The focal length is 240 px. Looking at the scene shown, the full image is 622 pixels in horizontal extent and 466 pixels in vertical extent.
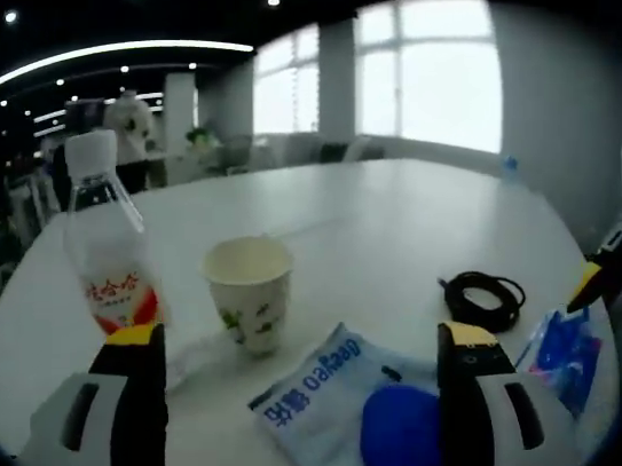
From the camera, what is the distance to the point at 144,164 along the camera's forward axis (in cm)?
191.9

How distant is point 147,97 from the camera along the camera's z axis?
3903mm

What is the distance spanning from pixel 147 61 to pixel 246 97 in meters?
2.251

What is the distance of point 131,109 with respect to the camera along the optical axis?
1.587 m

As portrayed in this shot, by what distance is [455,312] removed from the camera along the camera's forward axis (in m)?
0.207

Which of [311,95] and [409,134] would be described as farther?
[311,95]

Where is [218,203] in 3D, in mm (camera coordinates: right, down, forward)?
(-226, -72, 560)

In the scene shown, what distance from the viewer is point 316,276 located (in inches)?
11.32

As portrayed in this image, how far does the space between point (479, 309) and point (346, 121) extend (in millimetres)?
2944

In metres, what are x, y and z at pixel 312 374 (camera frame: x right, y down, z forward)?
(0.002, 0.093, 0.139)

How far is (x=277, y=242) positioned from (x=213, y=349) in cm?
10.7

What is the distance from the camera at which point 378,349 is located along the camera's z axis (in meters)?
0.172

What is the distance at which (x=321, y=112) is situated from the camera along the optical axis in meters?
2.978

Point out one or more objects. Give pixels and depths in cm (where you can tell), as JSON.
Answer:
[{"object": "coiled black cable", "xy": [481, 295]}, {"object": "small blue wrapper", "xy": [558, 350]}, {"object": "white round table", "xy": [404, 219], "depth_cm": 48.6}, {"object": "blue disc", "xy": [369, 413], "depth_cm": 11.8}]

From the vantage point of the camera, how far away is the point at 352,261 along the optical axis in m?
0.324

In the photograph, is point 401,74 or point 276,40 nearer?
point 401,74

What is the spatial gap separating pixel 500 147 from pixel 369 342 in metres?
2.360

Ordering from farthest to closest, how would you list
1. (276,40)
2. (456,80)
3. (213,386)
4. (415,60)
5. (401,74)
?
(276,40)
(401,74)
(415,60)
(456,80)
(213,386)
